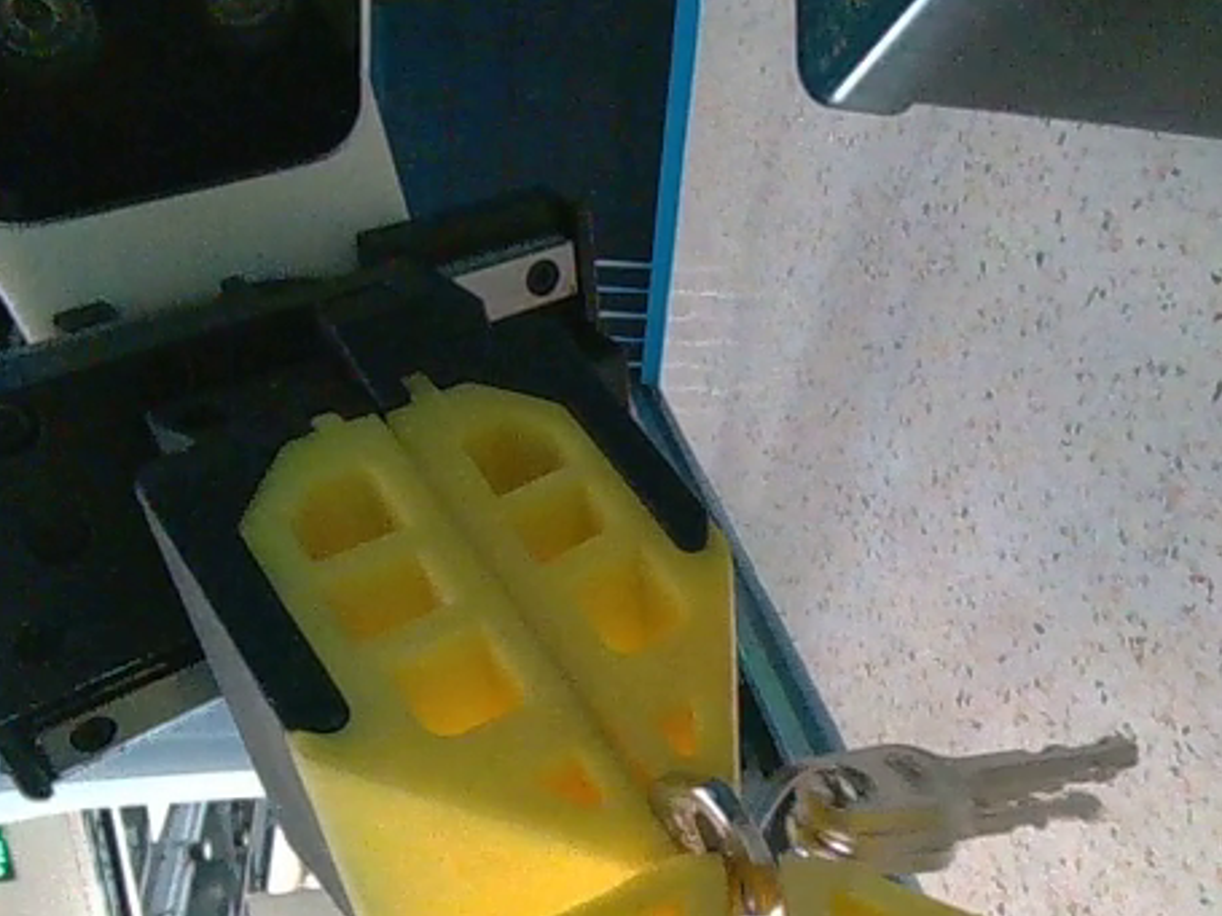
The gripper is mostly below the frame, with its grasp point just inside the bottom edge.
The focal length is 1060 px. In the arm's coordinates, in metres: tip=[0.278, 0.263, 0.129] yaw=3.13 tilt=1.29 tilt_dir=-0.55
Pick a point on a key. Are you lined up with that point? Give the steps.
Key: at (895, 809)
Spot straight below the gripper: (933, 889)
Gap right in the image ≈ -0.004 m
Gap up in the image ≈ 0.007 m
Image right, in the arm's axes = (cos(yaw), sin(yaw)) = (cos(3.13), sin(3.13)) = (-1.000, 0.012)
Image up, in the arm's axes = (-sin(yaw), cos(yaw)) = (-0.012, -1.000)
Move = gap right × image right + gap up × image up = -0.004 × (-1.000, 0.012) + 0.007 × (-0.012, -1.000) = (0.004, -0.007) m
Target = tip + move = (0.278, 0.263) + (0.004, -0.007) = (0.282, 0.256) m
Distance to move = √(0.004² + (-0.007)²) = 0.008 m
Lined up (within 0.02 m)? 0.008 < 0.02, so yes
